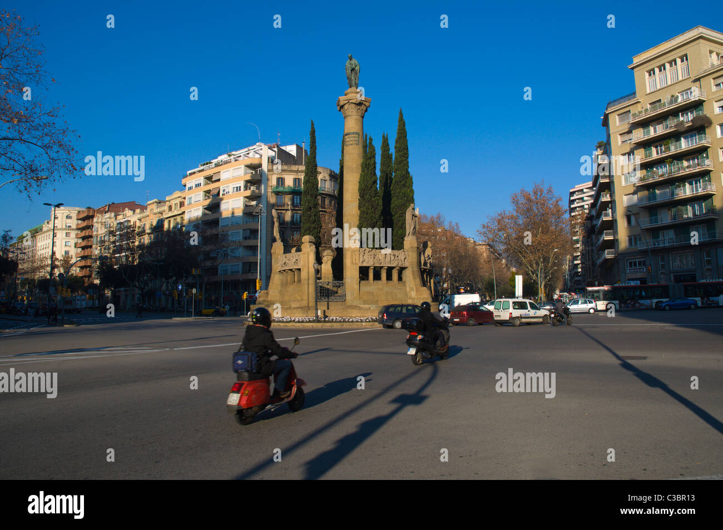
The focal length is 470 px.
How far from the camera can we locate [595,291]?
51.2 metres

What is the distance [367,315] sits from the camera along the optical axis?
3077 cm

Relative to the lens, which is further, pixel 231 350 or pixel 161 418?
pixel 231 350

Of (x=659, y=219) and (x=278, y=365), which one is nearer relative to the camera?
(x=278, y=365)

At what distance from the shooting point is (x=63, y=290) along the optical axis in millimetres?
42500

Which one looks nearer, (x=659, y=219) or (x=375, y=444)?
(x=375, y=444)

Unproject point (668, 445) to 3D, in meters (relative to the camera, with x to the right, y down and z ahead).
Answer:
(3.13, 1.84, 4.82)

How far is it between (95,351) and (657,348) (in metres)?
17.4

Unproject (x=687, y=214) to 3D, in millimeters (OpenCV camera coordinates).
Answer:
(33625, -5169, 48875)

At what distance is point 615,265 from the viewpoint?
6100 cm

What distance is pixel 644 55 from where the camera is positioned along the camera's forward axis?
52.2 m

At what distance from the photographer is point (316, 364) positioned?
468 inches

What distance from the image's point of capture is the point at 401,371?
10578 mm

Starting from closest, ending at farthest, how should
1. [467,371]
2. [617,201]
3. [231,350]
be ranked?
[467,371], [231,350], [617,201]

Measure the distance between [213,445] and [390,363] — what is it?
720 cm

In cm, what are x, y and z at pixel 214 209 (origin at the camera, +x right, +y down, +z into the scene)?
(-2430, -910, 7819)

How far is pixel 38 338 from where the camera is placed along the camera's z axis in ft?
71.7

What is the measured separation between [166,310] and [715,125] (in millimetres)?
75031

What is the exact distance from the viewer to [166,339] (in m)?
20.5

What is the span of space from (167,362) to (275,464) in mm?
8989

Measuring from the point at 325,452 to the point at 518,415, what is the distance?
285cm
